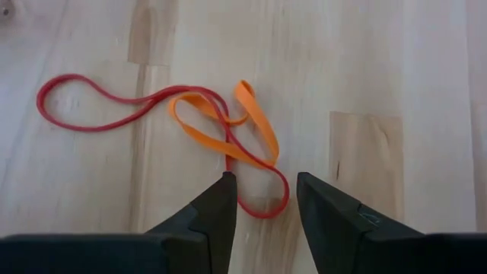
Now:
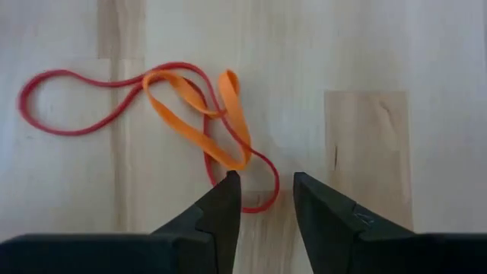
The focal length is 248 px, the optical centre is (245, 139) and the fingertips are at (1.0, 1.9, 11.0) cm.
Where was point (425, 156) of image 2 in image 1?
[417, 177]
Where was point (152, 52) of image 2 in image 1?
[179, 61]
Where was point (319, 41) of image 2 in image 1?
[328, 66]
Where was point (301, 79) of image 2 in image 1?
[310, 98]
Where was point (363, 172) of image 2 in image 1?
[362, 186]
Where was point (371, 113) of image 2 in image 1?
[371, 134]
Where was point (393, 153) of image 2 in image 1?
[388, 172]
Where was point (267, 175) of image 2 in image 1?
[275, 185]
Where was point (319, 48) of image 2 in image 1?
[328, 72]
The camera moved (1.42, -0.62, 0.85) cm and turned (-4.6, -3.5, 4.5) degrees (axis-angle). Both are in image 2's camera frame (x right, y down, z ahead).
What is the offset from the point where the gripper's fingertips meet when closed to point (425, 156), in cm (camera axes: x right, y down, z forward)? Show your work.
Same point in image 1: (417, 177)
Lens distortion: small
With the camera's turn undone = (417, 177) rotated by (4.6, 3.5, -4.5) degrees = (441, 143)
Parallax in x = 441 - 425 = 16 px
Pixels from centre = 441 - 245 = 196 px
Depth = (focal length * move right - pixels from centre * move ahead) / parallax = (248 * 1.42 - 196 * 0.85) / 16 = (352.16 - 166.6) / 16 = 185.56 / 16 = 11.6 cm
Right of the camera ≈ 8.6 cm
Down from the camera ≈ 0.8 cm
Offset = (right, down, depth) - fingertips = (8.6, 0.8, 11.6) - (1.0, 1.9, 11.0) = (7.6, -1.1, 0.6) cm
Between the fingers? no
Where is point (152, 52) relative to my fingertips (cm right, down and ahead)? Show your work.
Same point in image 1: (179, 61)
Lens distortion: small
With the camera's turn undone = (179, 61) rotated by (4.6, 3.5, -4.5) degrees = (187, 45)
Parallax in x = 187 - 152 = 35 px
Pixels from centre = 187 - 245 = -58 px
Depth = (focal length * move right - pixels from centre * move ahead) / parallax = (248 * 1.42 - (-58) * 0.85) / 35 = (352.16 - (-49.3)) / 35 = 401.46 / 35 = 11.5 cm
Right of the camera = (x - centre x) * depth / focal length = (152 - 245) * 11.5 / 248 = -4.3 cm
Down from the camera = (y - centre y) * depth / focal length = (52 - 139) * 11.5 / 248 = -4.0 cm
Offset = (right, down, depth) - fingertips = (-4.3, -4.0, 11.5) - (1.0, 1.9, 11.0) = (-5.3, -5.9, 0.5) cm
Between the fingers? no
